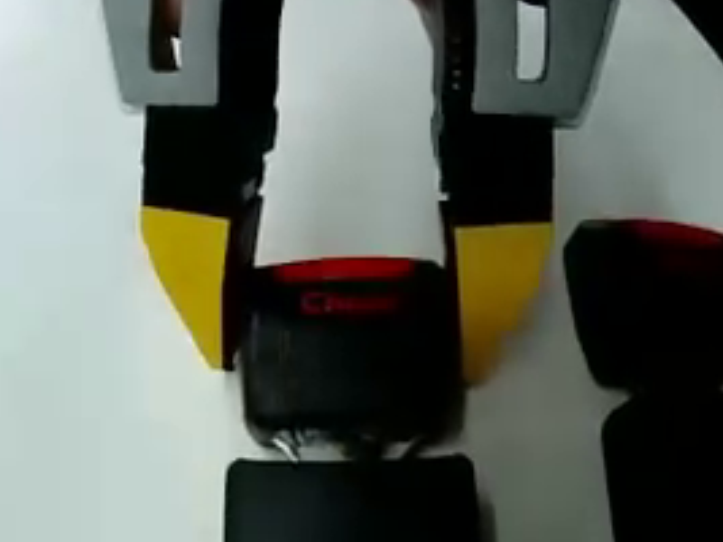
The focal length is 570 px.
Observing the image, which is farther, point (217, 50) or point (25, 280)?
point (25, 280)

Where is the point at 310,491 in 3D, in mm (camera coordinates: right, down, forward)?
(-10, 42, 103)

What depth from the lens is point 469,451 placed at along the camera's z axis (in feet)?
0.449

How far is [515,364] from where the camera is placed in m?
0.151

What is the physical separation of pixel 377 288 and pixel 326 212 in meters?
0.055

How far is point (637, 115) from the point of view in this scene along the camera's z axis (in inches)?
8.47

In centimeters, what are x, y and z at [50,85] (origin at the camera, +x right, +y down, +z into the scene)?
(-14.5, -9.8, 23.9)

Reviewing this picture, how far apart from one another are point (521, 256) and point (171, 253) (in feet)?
0.249

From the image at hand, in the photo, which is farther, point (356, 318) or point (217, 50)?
point (356, 318)

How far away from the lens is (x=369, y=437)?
4.87 inches

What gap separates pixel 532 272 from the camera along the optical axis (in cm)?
12.1

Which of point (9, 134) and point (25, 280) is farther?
point (9, 134)

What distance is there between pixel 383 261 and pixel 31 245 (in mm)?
129

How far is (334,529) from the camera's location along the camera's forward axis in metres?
0.099

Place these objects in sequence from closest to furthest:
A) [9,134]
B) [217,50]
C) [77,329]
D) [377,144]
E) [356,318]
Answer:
[217,50], [356,318], [77,329], [377,144], [9,134]

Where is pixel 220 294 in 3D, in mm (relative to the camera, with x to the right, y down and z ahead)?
(-32, 5, 128)

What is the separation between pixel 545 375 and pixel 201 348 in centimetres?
9.1

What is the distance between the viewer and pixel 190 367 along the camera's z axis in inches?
5.97

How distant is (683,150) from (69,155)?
24.2 centimetres

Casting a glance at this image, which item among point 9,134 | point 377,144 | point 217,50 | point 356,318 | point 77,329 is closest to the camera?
point 217,50

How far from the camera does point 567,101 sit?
4.19 inches

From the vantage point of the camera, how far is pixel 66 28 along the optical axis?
273 mm

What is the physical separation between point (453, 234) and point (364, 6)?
7.28 inches
